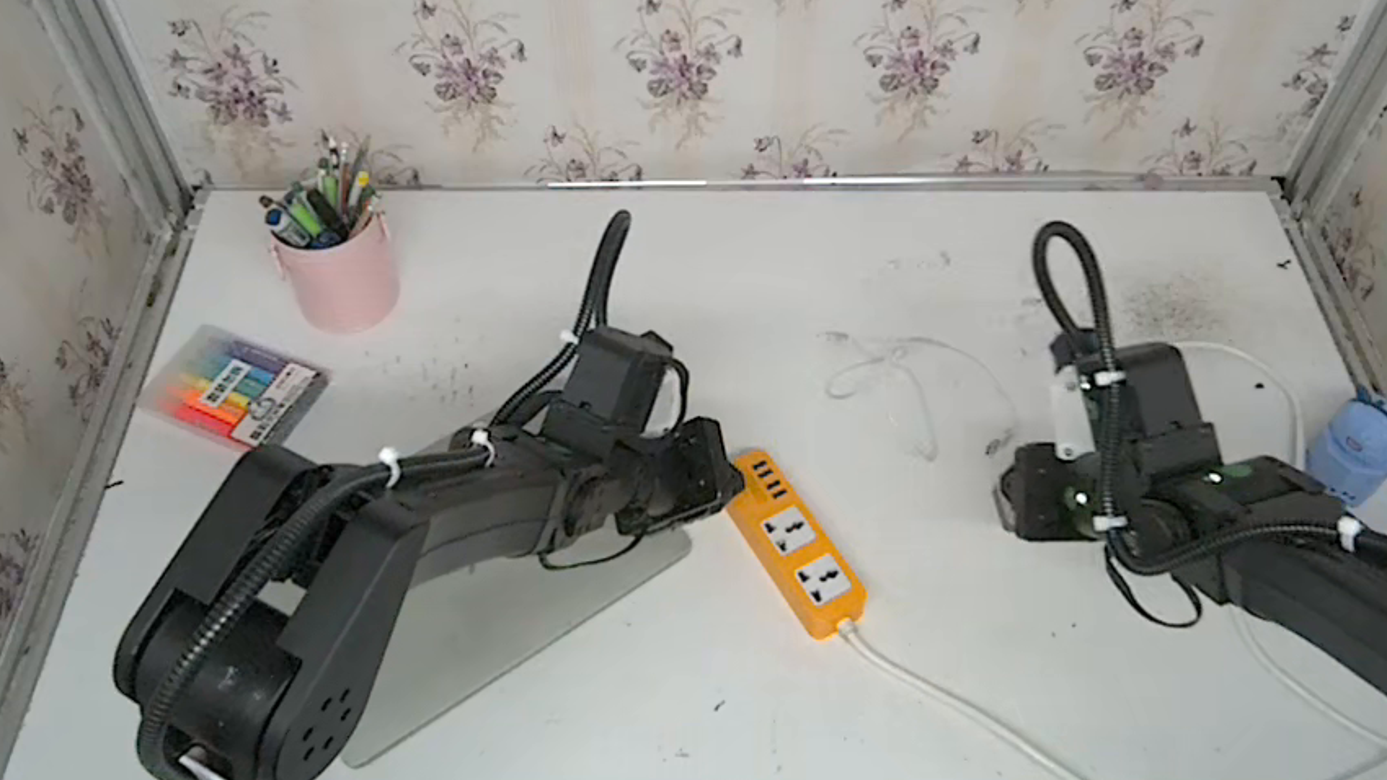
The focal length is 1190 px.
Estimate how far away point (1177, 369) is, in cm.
70.4
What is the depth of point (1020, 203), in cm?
126.1
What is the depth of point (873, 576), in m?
0.939
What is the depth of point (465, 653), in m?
0.897
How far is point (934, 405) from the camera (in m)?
1.059
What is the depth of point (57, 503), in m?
1.035
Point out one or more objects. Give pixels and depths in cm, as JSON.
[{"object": "white power strip cord", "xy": [862, 687], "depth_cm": 89.7}, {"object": "pink pen cup", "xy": [351, 286], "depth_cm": 104.3}, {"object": "pens in cup", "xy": [340, 199], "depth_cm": 104.9}]
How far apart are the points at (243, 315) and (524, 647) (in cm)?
43.6
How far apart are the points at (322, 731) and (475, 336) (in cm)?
60.1
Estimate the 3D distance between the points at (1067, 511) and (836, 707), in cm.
23.5
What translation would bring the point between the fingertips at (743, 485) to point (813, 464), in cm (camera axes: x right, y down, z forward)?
5.9, -1.2, 3.8
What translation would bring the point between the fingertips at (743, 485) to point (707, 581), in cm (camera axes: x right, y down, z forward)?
-2.9, 7.4, -1.3
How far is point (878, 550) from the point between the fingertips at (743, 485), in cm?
11.9
